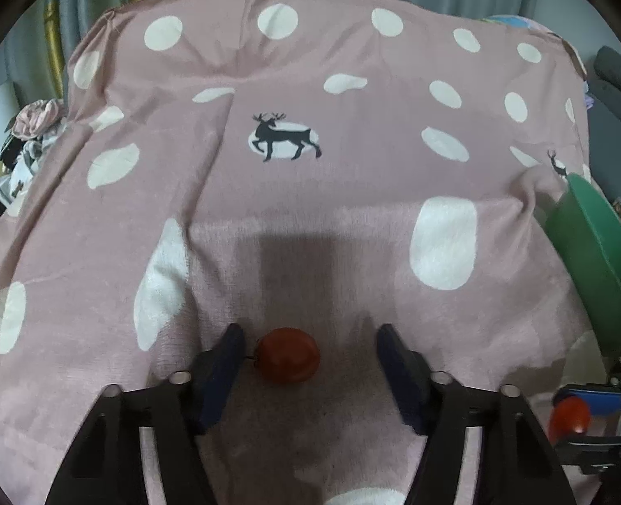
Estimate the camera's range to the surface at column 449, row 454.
The surface at column 449, row 454 lies at roughly 4.0 cm from the camera.
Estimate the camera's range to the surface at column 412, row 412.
The surface at column 412, row 412 lies at roughly 6.7 cm from the camera.
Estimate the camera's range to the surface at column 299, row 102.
The surface at column 299, row 102 lies at roughly 28.5 cm from the camera.
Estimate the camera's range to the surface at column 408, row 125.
The surface at column 408, row 125 lies at roughly 27.4 cm from the camera.
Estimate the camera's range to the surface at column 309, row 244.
The surface at column 309, row 244 lies at roughly 13.7 cm from the camera.
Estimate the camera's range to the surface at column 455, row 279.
The surface at column 455, row 279 lies at roughly 15.5 cm from the camera.
